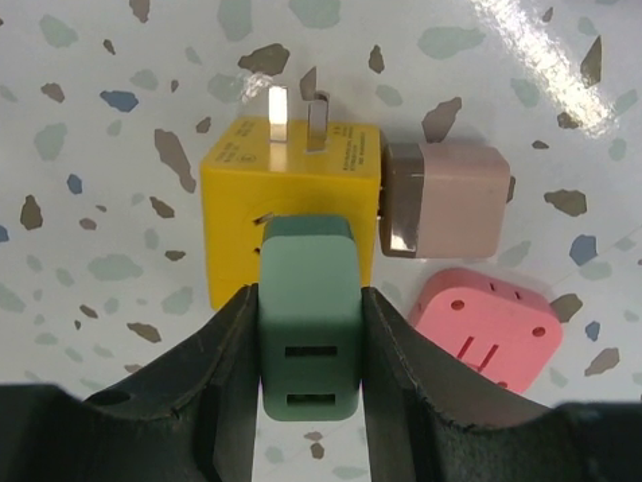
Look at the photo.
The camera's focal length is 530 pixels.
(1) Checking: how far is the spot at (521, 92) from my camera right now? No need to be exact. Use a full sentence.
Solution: The spot at (521, 92) is at a depth of 20 centimeters.
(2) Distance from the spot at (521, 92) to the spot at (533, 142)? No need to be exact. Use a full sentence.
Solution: The real-world distance between the spot at (533, 142) and the spot at (521, 92) is approximately 2 centimeters.
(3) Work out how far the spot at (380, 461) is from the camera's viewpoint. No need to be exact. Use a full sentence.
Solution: Seen from the camera, the spot at (380, 461) lies at a depth of 10 centimeters.
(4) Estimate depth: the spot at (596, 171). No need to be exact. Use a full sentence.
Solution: Looking through the camera, the spot at (596, 171) is about 22 centimeters away.
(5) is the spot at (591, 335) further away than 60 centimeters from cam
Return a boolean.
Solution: false
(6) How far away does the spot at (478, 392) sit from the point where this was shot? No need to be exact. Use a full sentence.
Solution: From the viewpoint of this photo, the spot at (478, 392) is 8 centimeters away.
